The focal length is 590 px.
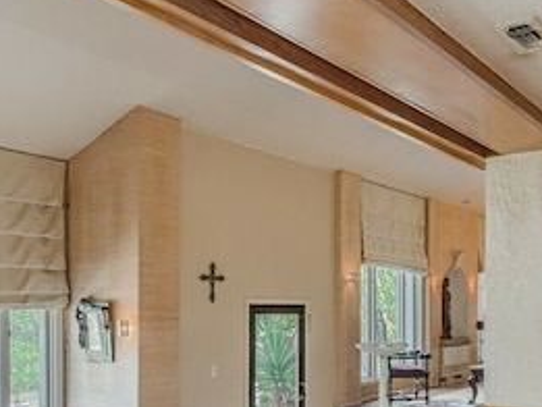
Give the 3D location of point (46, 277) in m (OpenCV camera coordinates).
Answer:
(-1.90, 0.72, 5.96)

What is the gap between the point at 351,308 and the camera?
7.11 meters

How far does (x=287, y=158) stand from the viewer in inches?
271

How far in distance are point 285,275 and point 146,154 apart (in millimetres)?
1988

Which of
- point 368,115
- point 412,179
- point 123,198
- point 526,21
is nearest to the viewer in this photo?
point 526,21

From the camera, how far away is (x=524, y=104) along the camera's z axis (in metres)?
2.95

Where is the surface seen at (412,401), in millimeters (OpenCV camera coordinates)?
(1786, 2544, 7201)

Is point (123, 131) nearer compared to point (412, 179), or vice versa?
point (123, 131)

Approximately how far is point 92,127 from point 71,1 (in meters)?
1.74

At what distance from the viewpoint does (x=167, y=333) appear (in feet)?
18.0

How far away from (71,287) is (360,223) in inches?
128

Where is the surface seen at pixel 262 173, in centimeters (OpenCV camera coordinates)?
(-3, -28, 663)

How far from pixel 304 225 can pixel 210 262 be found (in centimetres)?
134

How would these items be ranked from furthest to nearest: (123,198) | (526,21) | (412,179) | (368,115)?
(412,179) > (123,198) > (368,115) > (526,21)

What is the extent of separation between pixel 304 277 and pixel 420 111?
3839 millimetres

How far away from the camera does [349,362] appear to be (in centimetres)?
698

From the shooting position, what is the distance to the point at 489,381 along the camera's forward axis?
3466mm

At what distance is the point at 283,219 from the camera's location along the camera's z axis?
6740 millimetres

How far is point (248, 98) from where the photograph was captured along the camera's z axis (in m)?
5.41

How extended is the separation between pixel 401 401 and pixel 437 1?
6.06 metres

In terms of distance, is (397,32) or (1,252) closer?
(397,32)

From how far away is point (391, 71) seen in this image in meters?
2.66

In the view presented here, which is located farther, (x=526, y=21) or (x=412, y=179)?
(x=412, y=179)
